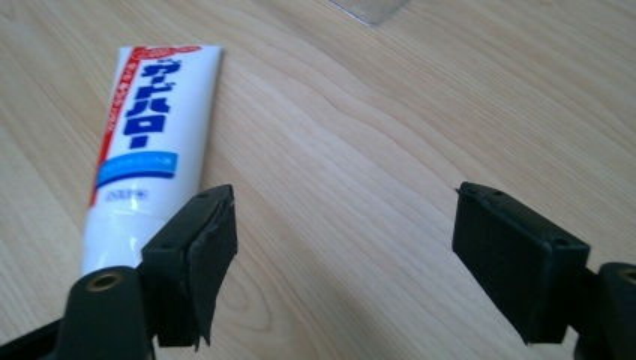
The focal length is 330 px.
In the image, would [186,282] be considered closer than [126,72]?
Yes

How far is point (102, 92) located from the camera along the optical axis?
194 millimetres

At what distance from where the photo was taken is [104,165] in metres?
0.139

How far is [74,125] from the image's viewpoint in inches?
7.24

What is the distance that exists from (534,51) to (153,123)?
248 mm

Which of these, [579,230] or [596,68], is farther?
[596,68]

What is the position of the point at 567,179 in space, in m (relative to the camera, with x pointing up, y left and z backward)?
(0.000, -0.142, -0.183)

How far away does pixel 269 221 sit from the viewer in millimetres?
164

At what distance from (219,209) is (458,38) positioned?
0.715ft

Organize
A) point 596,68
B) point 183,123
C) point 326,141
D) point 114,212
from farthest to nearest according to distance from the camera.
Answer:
point 596,68, point 326,141, point 183,123, point 114,212

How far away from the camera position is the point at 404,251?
162 mm

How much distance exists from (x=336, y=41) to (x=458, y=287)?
0.168 m

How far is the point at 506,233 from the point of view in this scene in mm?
75

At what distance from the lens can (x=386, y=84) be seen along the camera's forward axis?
20.6 centimetres

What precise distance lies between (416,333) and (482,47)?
19.3 centimetres

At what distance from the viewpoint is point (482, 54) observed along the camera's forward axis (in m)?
0.222

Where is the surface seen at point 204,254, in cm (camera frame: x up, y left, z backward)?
(-1.6, 2.5, -7.2)
